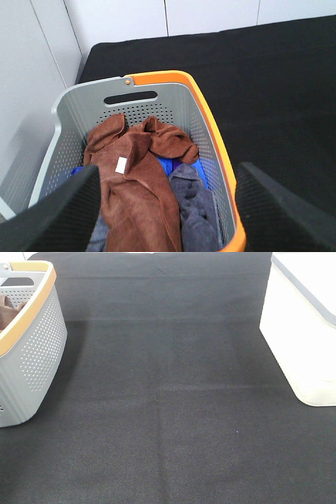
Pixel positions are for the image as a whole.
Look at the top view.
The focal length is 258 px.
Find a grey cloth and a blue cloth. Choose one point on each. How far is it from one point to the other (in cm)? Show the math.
Grey cloth: at (197, 210), depth ≈ 39.2 cm
Blue cloth: at (165, 166), depth ≈ 50.5 cm
Gap across the image ≈ 6.5 cm
Depth gap = 50.5 - 39.2 = 11.3 cm
Straight-line distance = √(gap across the image² + depth gap²) = √(6.5² + 11.3²) = 13.0 cm
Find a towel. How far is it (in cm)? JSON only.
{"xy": [137, 189], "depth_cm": 41.4}
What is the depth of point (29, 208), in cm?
8.1
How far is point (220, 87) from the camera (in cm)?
79.8
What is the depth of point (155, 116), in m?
0.582
